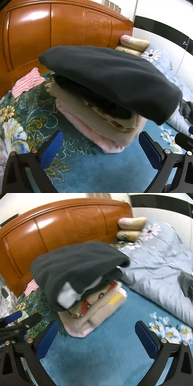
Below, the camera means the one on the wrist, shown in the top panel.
How far does the camera sit from the orange wooden headboard near column 54, row 32? A rough figure will do. Spell it out. Forty-three centimetres
What depth would a depth sensor at the camera report for the teal floral bedspread near column 83, row 166? A rough figure will do. Spell it out. Nineteen centimetres
Does the gap between the lens and the spot at pixel column 165, row 125 exceed 50 centimetres? Answer yes or no. No
At what distance from the camera does the pink striped cloth near column 27, row 81 appear? A rough figure will do. Spell it out. Thirty-nine centimetres
What depth does the camera see the spot at pixel column 25, row 114 at? A rough figure will do. Spell it out. Twenty-seven centimetres
Can you measure the spot at pixel column 140, row 36 to the folded dark grey garment near column 110, row 80? A rough figure will do. Spell it out. One hundred seventy-six centimetres
